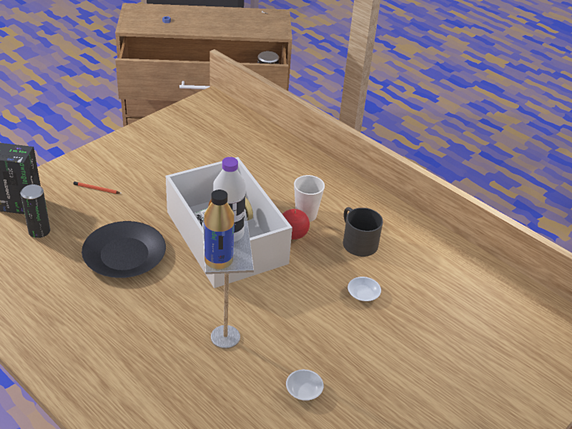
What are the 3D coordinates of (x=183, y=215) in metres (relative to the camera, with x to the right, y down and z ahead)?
(-0.251, 0.003, 1.950)

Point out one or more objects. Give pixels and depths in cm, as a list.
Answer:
- bowl (364,289): 190.3 cm
- can (35,211): 191.1 cm

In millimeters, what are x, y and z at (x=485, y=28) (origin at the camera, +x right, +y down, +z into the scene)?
(1187, -1106, 4741)

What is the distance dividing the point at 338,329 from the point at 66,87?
2.641 meters

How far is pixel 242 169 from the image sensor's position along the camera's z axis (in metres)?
2.048

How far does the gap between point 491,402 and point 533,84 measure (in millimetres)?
2962

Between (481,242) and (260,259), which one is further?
(481,242)

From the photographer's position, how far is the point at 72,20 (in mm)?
4500

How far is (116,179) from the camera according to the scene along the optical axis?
216.5 centimetres

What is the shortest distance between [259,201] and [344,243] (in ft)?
0.782

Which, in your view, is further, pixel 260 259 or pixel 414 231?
pixel 414 231

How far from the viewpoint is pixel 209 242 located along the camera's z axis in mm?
1493

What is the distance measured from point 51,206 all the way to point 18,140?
5.585 ft

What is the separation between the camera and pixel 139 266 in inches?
75.32

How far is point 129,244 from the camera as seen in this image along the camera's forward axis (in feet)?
6.458

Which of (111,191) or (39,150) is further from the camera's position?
(39,150)

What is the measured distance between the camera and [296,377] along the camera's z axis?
168.7 centimetres

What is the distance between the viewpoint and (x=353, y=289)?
6.234 feet
